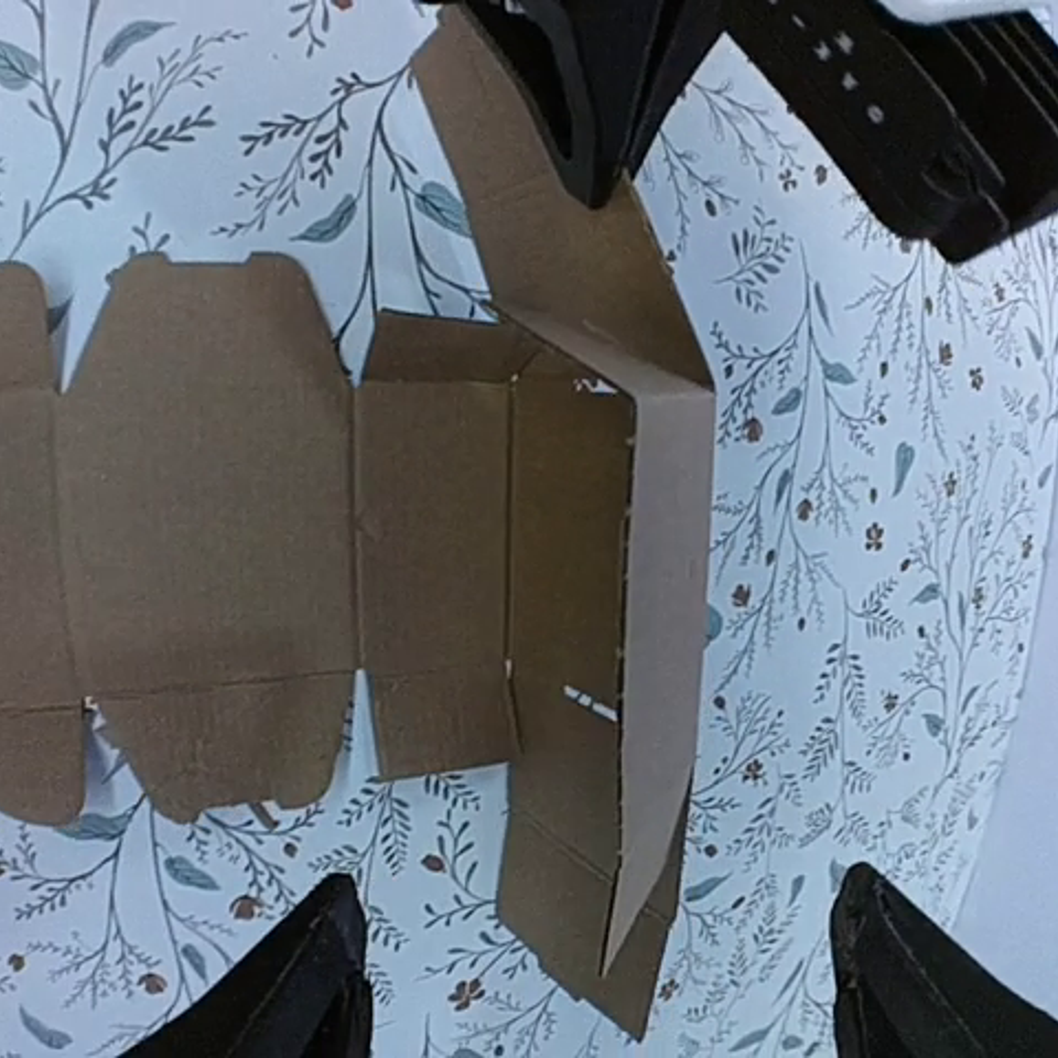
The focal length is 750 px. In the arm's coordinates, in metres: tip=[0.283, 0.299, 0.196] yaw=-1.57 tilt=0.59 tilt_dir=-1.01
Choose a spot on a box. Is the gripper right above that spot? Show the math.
Box: at (221, 530)
Going straight down, the gripper lands at: (330, 619)
Gap right in the image ≈ -0.037 m
Gap up in the image ≈ 0.035 m
Image right, in the arm's axes = (cos(yaw), sin(yaw)) = (cos(-1.57), sin(-1.57)) = (0.001, -1.000)
Image up, in the arm's axes = (-sin(yaw), cos(yaw)) = (1.000, 0.001)
Move = gap right * image right + gap up * image up = -0.037 * (0.001, -1.000) + 0.035 * (1.000, 0.001) = (0.035, 0.037) m
Goal = tip + move = (0.283, 0.299) + (0.035, 0.037) = (0.318, 0.336) m
Length of the move = sqrt(0.035^2 + 0.037^2) = 0.051 m
Lined up (within 0.02 m)? 0.051 >= 0.02, so no
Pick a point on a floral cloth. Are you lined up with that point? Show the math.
Floral cloth: at (69, 137)
Going straight down, the gripper lands at: (330, 619)
Gap right in the image ≈ -0.092 m
Gap up in the image ≈ 0.171 m
Image right, in the arm's axes = (cos(yaw), sin(yaw)) = (cos(-1.57), sin(-1.57)) = (0.001, -1.000)
Image up, in the arm's axes = (-sin(yaw), cos(yaw)) = (1.000, 0.001)
Move = gap right * image right + gap up * image up = -0.092 * (0.001, -1.000) + 0.171 * (1.000, 0.001) = (0.171, 0.092) m
Goal = tip + move = (0.283, 0.299) + (0.171, 0.092) = (0.454, 0.391) m
Length of the move = sqrt(0.171^2 + 0.092^2) = 0.194 m
Lined up (within 0.02 m)? 0.194 >= 0.02, so no
